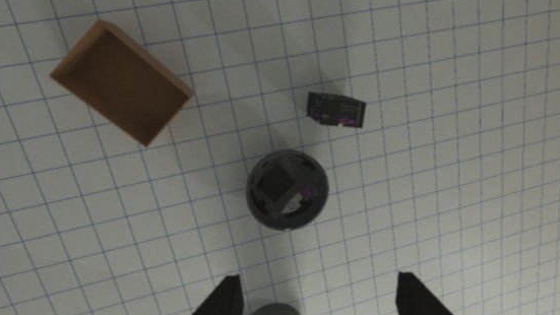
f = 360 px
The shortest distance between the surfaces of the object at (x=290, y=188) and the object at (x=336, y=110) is 4 cm.
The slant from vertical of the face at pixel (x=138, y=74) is 90 deg.
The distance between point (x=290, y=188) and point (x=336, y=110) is 14 cm.
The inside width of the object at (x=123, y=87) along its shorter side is 7 cm.
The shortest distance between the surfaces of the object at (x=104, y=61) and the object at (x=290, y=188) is 11 cm.
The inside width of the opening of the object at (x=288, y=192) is 10 cm.
